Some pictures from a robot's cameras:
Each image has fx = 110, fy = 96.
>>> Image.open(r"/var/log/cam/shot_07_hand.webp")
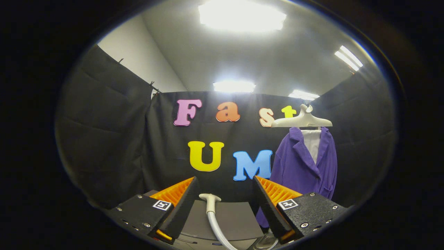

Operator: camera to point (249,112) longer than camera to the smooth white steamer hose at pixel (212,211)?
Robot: yes
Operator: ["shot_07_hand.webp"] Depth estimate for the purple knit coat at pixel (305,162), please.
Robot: The depth is 0.36 meters.
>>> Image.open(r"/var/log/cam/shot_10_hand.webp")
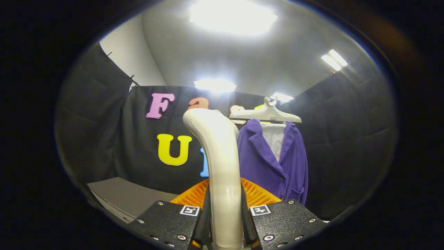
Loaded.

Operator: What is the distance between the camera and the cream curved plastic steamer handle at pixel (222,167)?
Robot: 0.11 meters, roughly.
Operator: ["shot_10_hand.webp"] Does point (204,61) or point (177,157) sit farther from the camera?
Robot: Point (204,61) is further away.
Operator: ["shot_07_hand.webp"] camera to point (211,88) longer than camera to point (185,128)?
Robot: yes
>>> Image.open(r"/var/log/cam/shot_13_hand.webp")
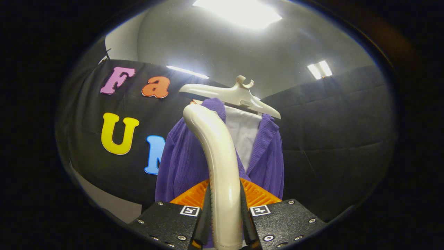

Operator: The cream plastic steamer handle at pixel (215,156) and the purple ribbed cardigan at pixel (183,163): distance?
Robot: Best guess: 0.13 meters.
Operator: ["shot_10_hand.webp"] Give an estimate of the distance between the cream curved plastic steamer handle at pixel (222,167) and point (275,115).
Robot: I'd say 0.49 meters.
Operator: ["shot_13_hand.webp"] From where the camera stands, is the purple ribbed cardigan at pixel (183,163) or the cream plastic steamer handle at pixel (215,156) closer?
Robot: The cream plastic steamer handle.
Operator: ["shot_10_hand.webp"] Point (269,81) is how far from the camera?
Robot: Around 2.53 meters.
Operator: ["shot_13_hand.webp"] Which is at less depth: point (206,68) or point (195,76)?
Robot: Point (195,76) is in front.
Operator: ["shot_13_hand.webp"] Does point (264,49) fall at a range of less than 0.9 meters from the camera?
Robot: no
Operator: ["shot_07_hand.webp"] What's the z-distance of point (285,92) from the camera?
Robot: About 2.95 meters from the camera.
